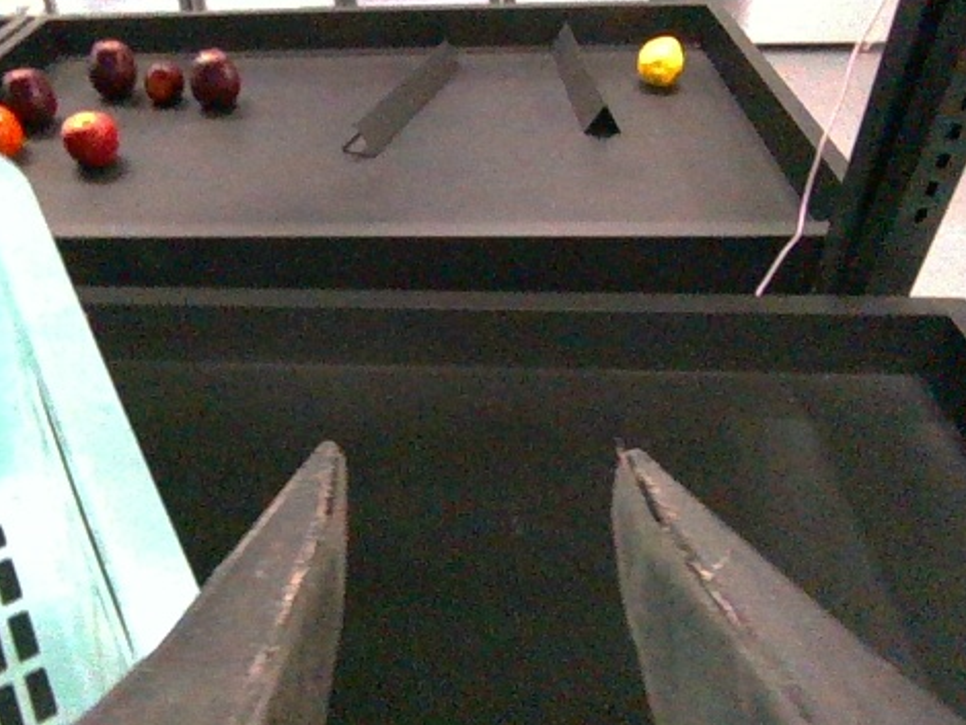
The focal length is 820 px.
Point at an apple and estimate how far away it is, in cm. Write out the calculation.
Location: (91, 138)
Endpoints: (62, 139), (118, 139)
Apparent span = 118 - 62 = 56 px
Physical span ≈ 7.2 cm
Distance from the camera = focal length · physical span / apparent span = 820 · 7.2 / 56 = 105.4 cm
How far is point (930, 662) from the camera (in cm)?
52.0
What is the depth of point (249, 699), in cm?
6.0
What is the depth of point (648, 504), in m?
0.084
